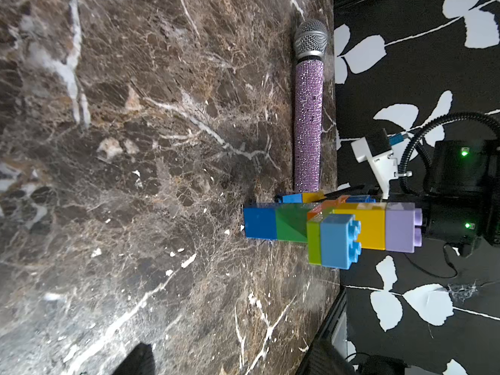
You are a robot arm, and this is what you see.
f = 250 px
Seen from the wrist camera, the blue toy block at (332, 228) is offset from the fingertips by 7.5 centimeters right.
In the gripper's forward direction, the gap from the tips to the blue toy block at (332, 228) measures 9.6 centimeters.
